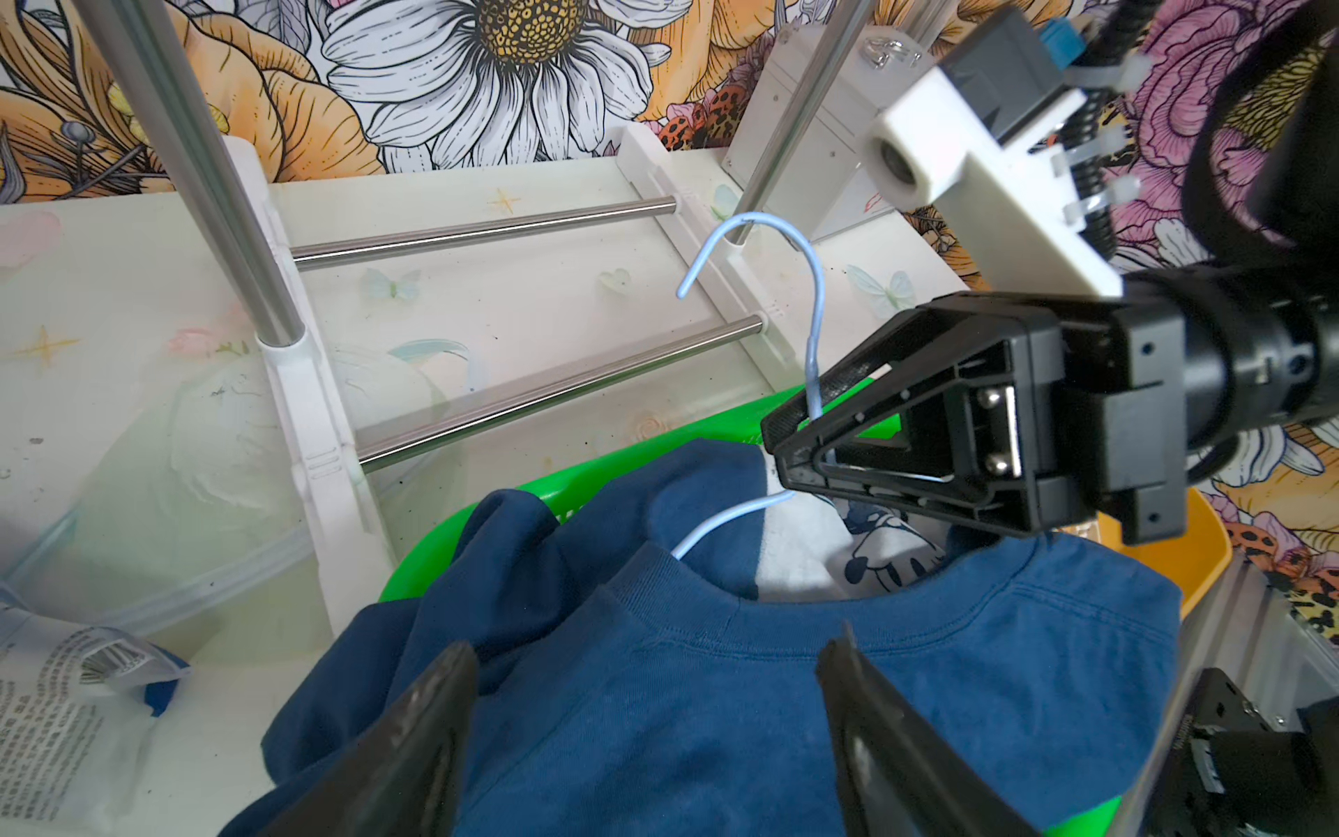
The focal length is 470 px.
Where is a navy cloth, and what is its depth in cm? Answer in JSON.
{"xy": [653, 722], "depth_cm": 16.7}
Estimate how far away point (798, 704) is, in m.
0.182
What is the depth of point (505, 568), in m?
0.198
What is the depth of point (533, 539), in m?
0.217
